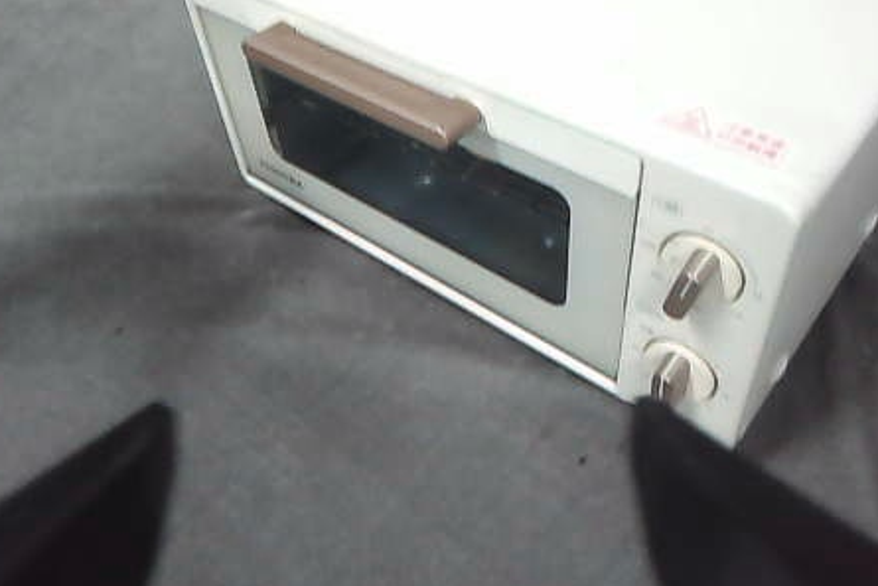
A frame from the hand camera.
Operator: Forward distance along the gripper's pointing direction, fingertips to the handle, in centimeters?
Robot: 29.6 cm
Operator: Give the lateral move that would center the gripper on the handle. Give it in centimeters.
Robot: 0.9 cm to the right
